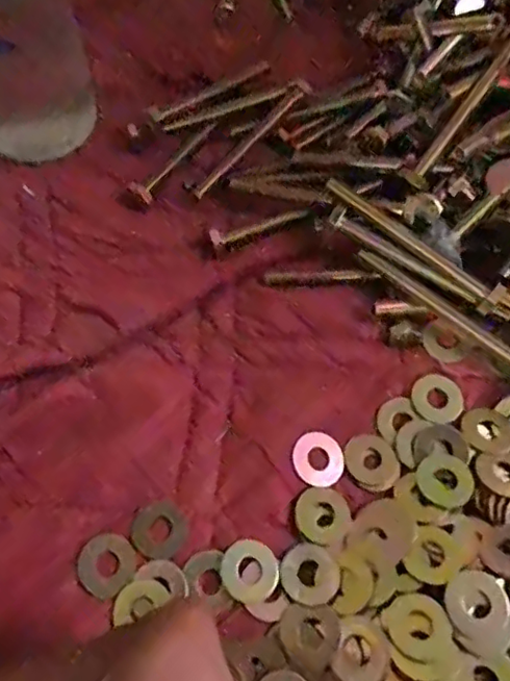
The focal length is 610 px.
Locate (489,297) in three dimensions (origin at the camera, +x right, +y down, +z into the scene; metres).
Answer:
(0.120, -0.023, 0.319)

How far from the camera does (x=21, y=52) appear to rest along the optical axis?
1.033 feet

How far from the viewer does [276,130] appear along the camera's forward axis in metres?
0.368

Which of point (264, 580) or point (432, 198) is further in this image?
point (432, 198)

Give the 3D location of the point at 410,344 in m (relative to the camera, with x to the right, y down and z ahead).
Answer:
(0.080, 0.001, 0.321)

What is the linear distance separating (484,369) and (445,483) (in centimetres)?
6.3

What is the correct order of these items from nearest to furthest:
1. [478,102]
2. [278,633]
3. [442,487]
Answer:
[278,633] → [442,487] → [478,102]

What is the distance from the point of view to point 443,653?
25.4 centimetres

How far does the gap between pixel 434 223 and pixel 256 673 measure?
0.228 m

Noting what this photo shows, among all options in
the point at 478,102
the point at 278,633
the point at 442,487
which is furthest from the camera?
the point at 478,102

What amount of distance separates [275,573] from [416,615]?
2.30 inches

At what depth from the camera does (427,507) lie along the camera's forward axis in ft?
0.936

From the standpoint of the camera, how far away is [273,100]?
37.4cm

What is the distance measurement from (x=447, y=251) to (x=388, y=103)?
0.111 m

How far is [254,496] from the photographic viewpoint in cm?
28.5

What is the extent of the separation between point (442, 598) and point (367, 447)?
69 mm

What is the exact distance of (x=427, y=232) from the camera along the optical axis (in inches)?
12.82

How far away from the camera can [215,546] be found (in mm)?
275

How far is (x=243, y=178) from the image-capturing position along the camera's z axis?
0.352m

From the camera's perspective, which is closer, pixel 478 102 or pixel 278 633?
pixel 278 633

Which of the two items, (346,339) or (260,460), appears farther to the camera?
(346,339)

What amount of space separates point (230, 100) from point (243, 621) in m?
0.289

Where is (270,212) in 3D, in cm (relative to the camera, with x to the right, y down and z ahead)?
(0.9, -7.4, 34.5)
